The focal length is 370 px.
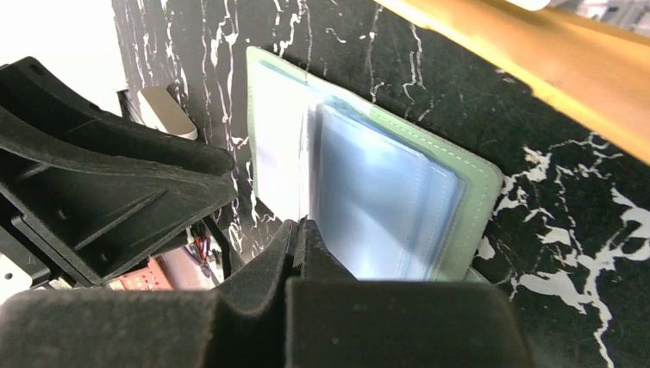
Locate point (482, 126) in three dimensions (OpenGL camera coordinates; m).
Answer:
(0.049, 0.018, -0.118)

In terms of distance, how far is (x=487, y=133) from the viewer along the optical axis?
117 millimetres

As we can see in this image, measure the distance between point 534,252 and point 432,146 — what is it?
0.153 ft

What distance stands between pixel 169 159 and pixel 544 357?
0.650 ft

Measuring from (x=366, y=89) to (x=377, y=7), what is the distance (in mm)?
31

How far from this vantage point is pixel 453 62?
0.120 meters

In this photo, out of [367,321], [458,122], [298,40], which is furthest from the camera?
[298,40]

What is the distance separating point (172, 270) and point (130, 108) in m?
0.325

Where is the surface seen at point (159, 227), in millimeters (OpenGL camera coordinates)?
(-87, -22, -193)

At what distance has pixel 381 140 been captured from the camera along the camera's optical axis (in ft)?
0.485

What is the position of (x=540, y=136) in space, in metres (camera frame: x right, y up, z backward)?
(0.060, 0.013, -0.105)

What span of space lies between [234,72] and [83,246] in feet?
0.462

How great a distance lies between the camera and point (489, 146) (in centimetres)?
11.8

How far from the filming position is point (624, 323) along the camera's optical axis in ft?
0.333

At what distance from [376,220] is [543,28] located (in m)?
0.100

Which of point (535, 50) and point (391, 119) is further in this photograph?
point (391, 119)

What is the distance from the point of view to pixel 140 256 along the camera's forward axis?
188mm

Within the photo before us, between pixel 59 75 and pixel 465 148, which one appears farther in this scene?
pixel 59 75

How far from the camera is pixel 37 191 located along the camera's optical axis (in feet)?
0.524

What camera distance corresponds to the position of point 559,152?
0.334 ft

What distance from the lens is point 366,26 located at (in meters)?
0.144

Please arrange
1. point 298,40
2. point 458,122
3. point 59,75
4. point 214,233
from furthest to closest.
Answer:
point 59,75
point 214,233
point 298,40
point 458,122
